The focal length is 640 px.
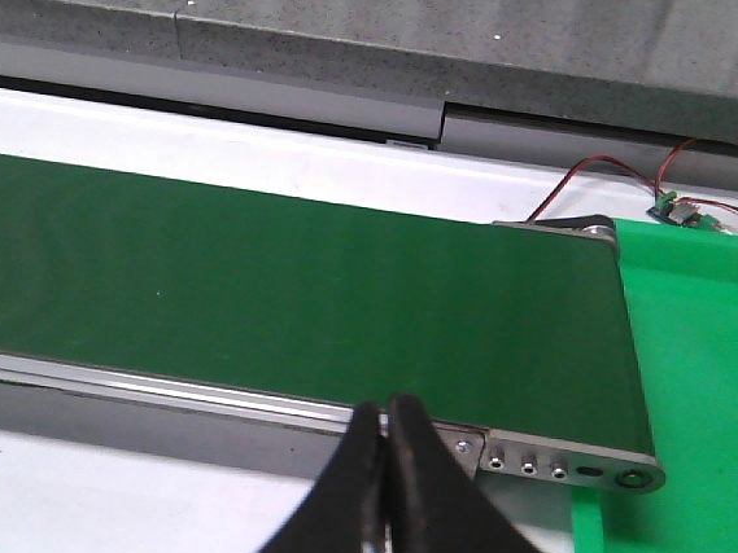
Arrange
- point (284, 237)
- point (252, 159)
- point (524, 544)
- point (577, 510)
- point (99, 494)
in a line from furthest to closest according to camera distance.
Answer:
point (252, 159) → point (284, 237) → point (99, 494) → point (577, 510) → point (524, 544)

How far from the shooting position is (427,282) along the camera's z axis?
1.163ft

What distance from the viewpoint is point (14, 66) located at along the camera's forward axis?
577 mm

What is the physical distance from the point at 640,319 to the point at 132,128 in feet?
1.452

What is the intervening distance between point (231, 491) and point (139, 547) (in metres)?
0.049

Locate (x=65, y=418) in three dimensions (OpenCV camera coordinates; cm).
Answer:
(-16.2, 7.6, 34.6)

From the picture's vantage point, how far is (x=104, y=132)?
0.560m

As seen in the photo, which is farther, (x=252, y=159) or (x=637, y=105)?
(x=252, y=159)

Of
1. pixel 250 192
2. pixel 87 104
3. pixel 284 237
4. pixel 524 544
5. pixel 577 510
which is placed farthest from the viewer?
pixel 87 104

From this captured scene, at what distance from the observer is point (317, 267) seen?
35.8 centimetres

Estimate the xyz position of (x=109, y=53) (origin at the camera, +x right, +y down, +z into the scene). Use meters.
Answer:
(-0.220, -0.189, 0.550)

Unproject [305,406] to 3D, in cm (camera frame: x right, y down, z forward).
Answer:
(-2.9, 6.0, 29.5)

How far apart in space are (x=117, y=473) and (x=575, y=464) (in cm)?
23.0

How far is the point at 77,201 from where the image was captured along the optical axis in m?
0.384

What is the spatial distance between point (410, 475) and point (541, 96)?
1.552 feet

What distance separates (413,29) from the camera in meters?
0.531

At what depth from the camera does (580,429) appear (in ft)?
0.957

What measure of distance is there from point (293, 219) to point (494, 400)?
6.44 inches

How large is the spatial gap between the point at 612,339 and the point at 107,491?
27.1cm

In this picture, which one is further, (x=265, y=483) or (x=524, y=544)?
(x=265, y=483)

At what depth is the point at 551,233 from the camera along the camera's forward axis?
389 mm

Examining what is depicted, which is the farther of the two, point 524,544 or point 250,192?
point 250,192

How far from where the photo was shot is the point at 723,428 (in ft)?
1.226
